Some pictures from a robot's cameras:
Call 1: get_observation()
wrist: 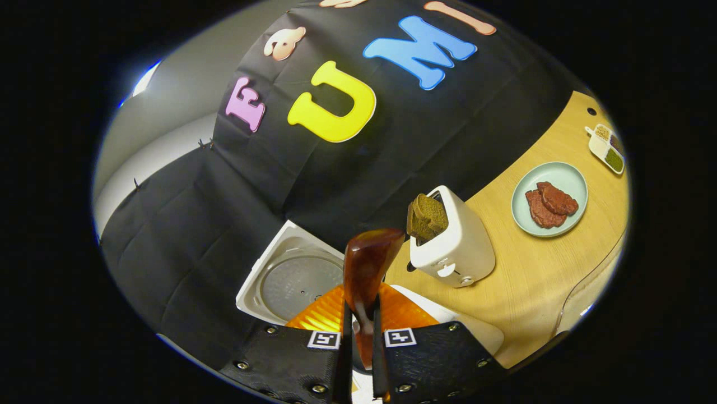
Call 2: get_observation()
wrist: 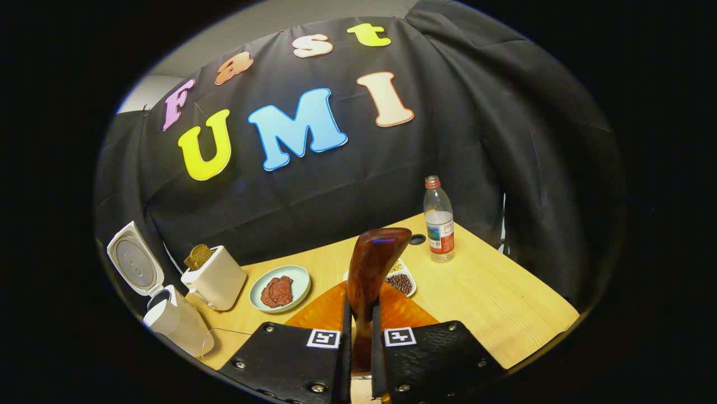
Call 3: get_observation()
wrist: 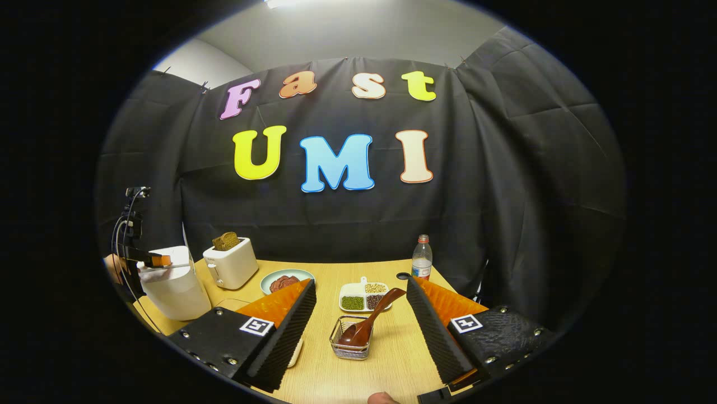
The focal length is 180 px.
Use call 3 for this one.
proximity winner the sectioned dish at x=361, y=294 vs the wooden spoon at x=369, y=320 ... wooden spoon
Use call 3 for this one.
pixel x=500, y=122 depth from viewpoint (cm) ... 60.4
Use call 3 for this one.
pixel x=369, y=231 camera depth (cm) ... 86.5
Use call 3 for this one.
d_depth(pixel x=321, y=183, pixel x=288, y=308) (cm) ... 75.6
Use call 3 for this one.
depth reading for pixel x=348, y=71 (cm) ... 78.9
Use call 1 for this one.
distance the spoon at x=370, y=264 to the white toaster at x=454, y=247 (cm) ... 24.1
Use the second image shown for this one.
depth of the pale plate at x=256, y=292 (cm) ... 41.3
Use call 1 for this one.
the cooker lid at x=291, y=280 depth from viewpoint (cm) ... 28.6
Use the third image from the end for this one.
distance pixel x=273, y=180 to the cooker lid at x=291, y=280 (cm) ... 66.3
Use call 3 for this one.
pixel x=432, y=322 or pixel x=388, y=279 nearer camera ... pixel x=432, y=322
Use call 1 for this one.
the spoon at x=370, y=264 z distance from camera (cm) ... 8.1
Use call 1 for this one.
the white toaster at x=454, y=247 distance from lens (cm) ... 26.3
